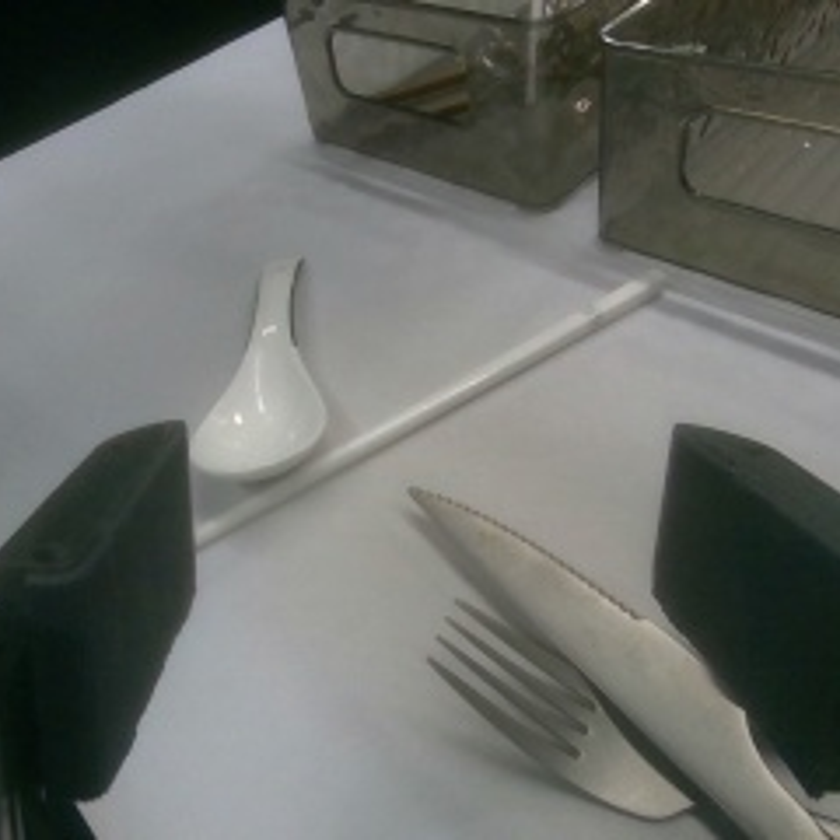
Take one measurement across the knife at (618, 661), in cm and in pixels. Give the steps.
Actual span ≈ 1.9 cm
Edge pixels: (596, 685), (654, 624)
Span in pixels = √((654 − 596)² + (685 − 624)²) = 84 px
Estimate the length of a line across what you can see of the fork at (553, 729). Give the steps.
Actual span ≈ 2.2 cm
Edge pixels: (532, 757), (591, 683)
Span in pixels = √((591 − 532)² + (757 − 683)²) = 95 px
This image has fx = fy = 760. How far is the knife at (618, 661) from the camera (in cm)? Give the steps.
Distance = focal length × actual span / span in pixels = 760 × 1.9 / 84 = 17.2 cm
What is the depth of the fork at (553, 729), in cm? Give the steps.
Distance = focal length × actual span / span in pixels = 760 × 2.2 / 95 = 17.6 cm
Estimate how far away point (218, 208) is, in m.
0.366
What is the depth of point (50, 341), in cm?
31.5
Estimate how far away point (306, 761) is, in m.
0.179
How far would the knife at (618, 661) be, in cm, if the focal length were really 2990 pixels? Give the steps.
Distance = focal length × actual span / span in pixels = 2990 × 1.9 / 84 = 67.6 cm
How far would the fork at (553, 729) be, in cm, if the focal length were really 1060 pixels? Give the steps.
Distance = focal length × actual span / span in pixels = 1060 × 2.2 / 95 = 24.5 cm
